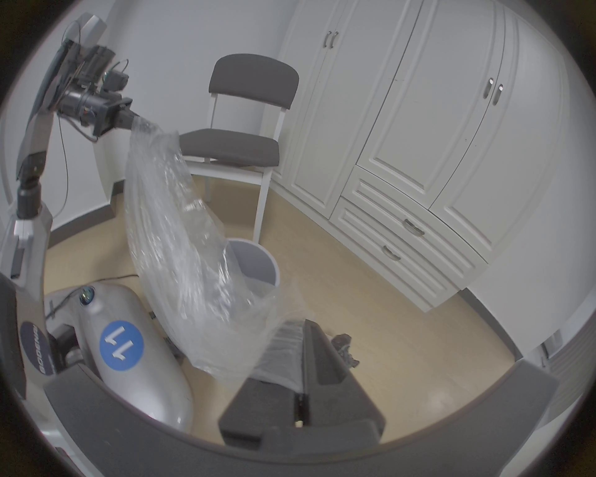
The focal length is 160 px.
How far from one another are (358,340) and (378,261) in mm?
453

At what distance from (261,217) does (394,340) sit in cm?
77.4

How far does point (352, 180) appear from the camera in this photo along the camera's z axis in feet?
2.52

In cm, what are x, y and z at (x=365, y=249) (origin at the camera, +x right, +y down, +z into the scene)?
(38.5, 6.0, 88.0)

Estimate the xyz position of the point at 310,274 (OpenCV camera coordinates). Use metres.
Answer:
(0.059, 0.163, 0.739)

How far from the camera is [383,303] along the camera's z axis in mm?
718

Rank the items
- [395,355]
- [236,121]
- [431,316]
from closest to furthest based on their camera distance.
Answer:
[395,355] → [431,316] → [236,121]

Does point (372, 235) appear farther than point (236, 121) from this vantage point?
No

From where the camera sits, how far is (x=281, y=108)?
0.62 meters

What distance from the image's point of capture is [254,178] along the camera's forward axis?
0.48 meters

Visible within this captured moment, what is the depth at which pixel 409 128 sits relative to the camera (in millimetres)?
502

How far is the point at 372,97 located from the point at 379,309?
98.4cm

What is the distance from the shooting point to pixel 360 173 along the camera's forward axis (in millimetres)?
725

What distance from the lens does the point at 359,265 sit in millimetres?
877

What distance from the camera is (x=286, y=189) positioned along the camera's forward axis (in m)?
1.12

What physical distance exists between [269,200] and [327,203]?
1.375 ft

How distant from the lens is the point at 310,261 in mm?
798

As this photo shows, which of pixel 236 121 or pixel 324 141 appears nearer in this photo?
pixel 324 141

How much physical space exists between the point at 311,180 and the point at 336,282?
0.60m

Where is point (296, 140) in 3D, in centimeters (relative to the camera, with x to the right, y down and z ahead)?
(-0.8, -60.6, 89.5)

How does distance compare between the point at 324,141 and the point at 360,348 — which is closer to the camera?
the point at 360,348

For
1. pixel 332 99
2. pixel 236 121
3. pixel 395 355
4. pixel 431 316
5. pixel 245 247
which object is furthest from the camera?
pixel 236 121

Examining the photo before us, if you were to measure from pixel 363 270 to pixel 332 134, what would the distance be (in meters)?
0.75
